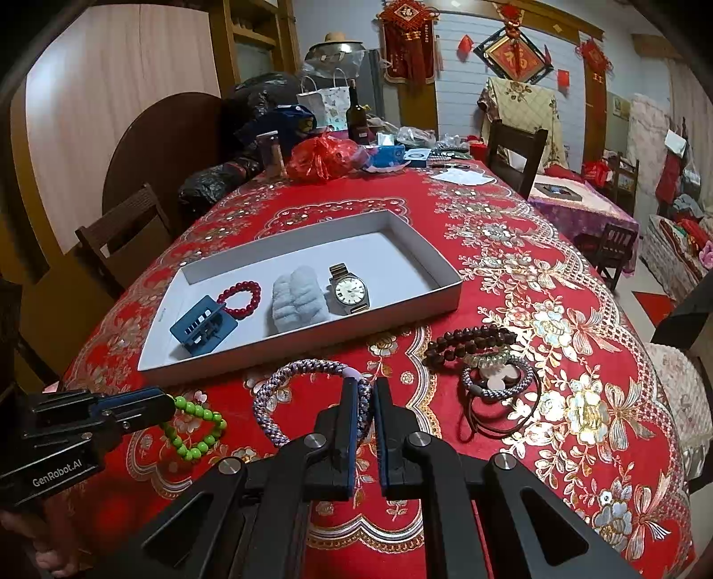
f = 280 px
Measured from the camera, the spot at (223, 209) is 68.4 cm away.
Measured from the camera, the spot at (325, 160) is 69.4 cm away.
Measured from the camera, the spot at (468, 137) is 221.1 cm away.
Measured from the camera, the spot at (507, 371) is 19.8 cm away.
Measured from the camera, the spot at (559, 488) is 12.5 cm away.
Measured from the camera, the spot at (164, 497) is 14.6 cm away.
